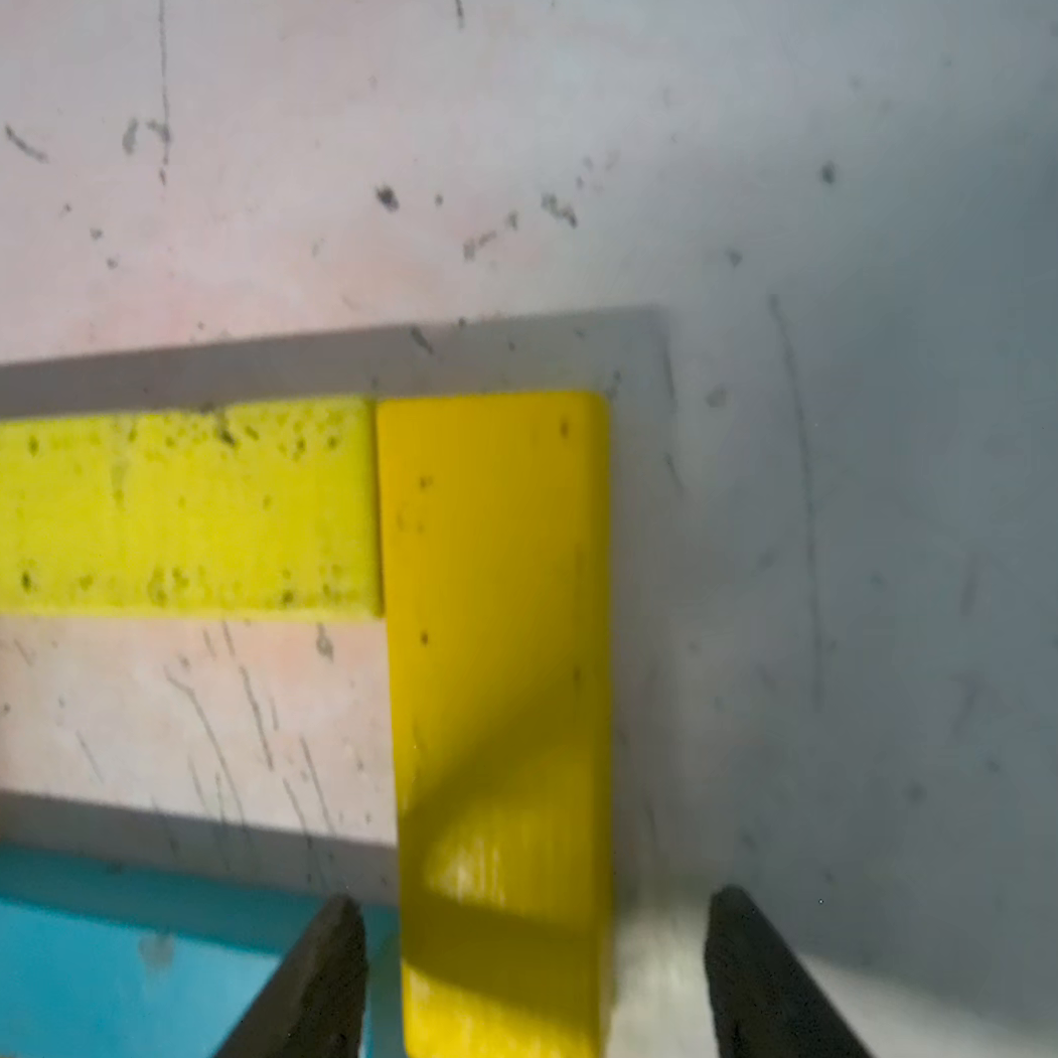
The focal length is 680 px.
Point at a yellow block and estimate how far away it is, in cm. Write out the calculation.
Pixel: (493, 691)
Edge pixels: (393, 751), (611, 742)
Span in the image = sqrt((611 - 393)**2 + (751 - 742)**2) = 218 px
Actual span ~ 3.1 cm
Depth = focal length * actual span / span in the image = 680 * 3.1 / 218 = 9.7 cm
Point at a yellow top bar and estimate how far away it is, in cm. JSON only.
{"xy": [134, 512], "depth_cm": 10.5}
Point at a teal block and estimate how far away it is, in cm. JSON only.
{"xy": [127, 952], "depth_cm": 11.5}
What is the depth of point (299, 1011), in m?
0.073
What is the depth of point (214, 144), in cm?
11.2
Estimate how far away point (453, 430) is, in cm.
9.2
